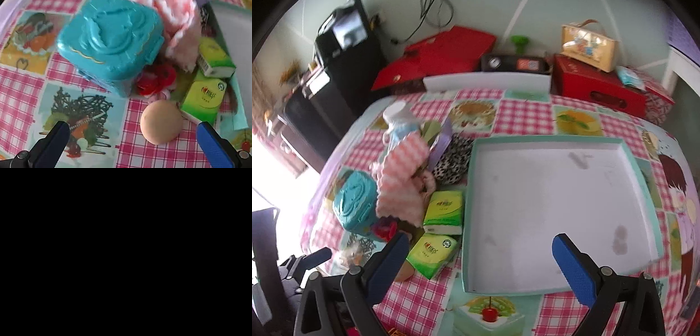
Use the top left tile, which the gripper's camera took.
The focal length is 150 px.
* **the tan sponge ball near (161,122) - width:** 5.2 cm.
* **range to the tan sponge ball near (161,122):** 16.5 cm.
